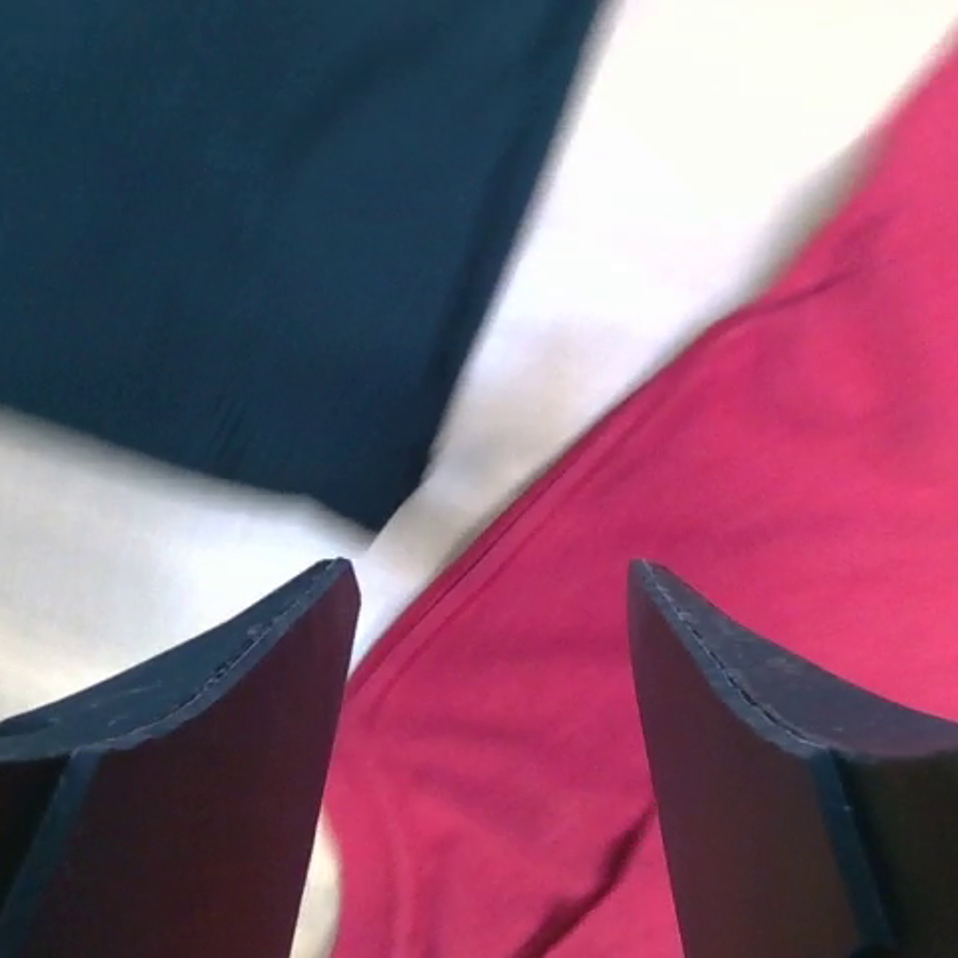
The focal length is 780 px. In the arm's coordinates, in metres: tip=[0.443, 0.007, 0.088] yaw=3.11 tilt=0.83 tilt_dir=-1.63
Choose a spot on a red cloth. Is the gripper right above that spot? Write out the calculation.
Red cloth: at (895, 464)
Going straight down, the gripper lands at: (490, 535)
Error right in the image ~ 0.114 m
Error up in the image ~ 0.019 m
Image right, in the arm's axes = (cos(yaw), sin(yaw)) = (cos(3.11), sin(3.11)) = (-1.000, 0.032)
Image up, in the arm's axes = (-sin(yaw), cos(yaw)) = (-0.032, -1.000)
Move = error right * image right + error up * image up = 0.114 * (-1.000, 0.032) + 0.019 * (-0.032, -1.000) = (-0.115, -0.015) m
Target = tip + move = (0.443, 0.007) + (-0.115, -0.015) = (0.328, -0.008) m
Distance to move = sqrt((-0.115)**2 + (-0.015)**2) = 0.116 m
Lined up (within 0.02 m)? 0.116 >= 0.02, so no
